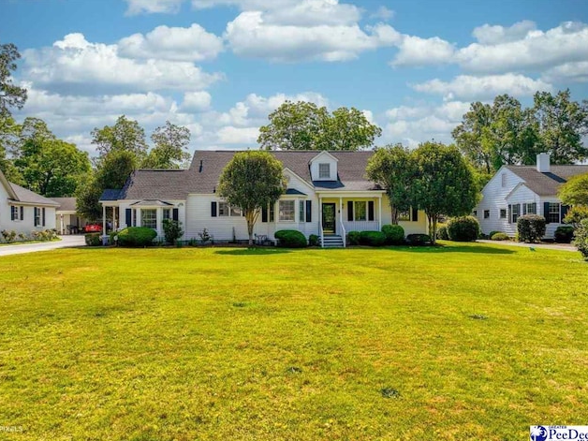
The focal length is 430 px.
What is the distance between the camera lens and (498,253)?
20142 mm

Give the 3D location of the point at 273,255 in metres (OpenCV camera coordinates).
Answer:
(-0.90, 1.54, 19.31)

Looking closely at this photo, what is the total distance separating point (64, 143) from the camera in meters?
55.5

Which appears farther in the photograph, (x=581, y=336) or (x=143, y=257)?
(x=143, y=257)

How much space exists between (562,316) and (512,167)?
29.8 meters

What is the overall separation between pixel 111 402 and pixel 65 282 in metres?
7.95

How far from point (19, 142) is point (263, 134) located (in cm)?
2990

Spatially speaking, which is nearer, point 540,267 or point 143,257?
point 540,267

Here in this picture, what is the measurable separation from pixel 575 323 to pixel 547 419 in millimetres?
4001

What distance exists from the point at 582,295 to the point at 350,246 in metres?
15.4

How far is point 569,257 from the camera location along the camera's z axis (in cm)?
1788

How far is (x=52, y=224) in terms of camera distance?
38.7 m

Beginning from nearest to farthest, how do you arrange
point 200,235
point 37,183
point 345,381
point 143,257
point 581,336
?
point 345,381 → point 581,336 → point 143,257 → point 200,235 → point 37,183

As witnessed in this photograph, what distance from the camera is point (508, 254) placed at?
1969 centimetres

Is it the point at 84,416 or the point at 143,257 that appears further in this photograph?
the point at 143,257

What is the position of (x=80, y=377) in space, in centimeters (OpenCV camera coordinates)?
(-240, 177, 486)

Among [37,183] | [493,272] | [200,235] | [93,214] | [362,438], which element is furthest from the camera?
[37,183]

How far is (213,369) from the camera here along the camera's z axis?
5.09 m

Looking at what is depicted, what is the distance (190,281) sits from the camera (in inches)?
449

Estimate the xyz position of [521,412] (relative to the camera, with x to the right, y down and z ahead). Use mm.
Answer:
(2163, 1821, 4108)

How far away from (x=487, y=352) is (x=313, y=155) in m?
26.1

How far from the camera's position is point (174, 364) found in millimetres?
5245

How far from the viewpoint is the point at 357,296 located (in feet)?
30.6
